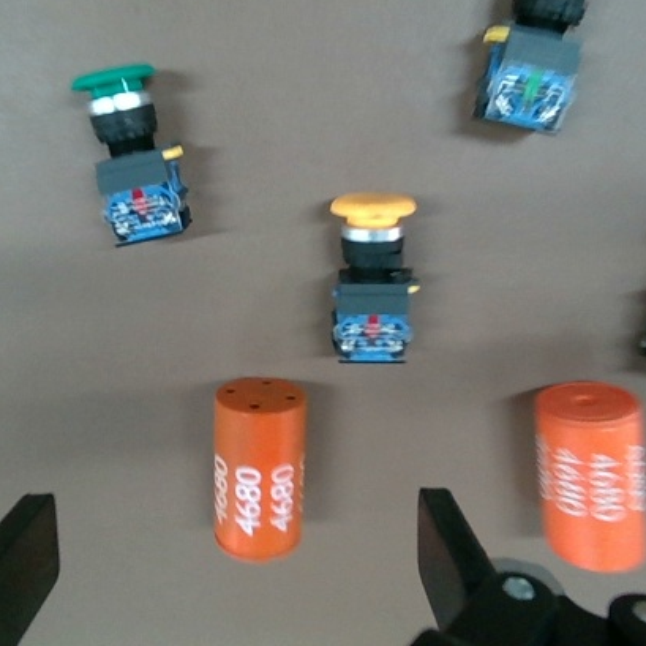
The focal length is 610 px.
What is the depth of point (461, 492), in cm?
33.6
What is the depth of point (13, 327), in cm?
32.1
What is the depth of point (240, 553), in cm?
29.7
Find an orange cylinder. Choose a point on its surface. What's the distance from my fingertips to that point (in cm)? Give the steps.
Where the fingertips would meet: pixel (241, 505), depth ≈ 16.4 cm
Orange cylinder: pixel (259, 409), depth ≈ 28.8 cm
Ahead = object depth - fingertip depth = 28.8 - 16.4 = 12.4 cm
Right of the fingertips ≈ 0.1 cm
Down from the fingertips ≈ 0.2 cm
Straight-line distance = √(ahead² + right² + down²) = √(12.4² + 0.1² + 0.2²) = 12.4 cm
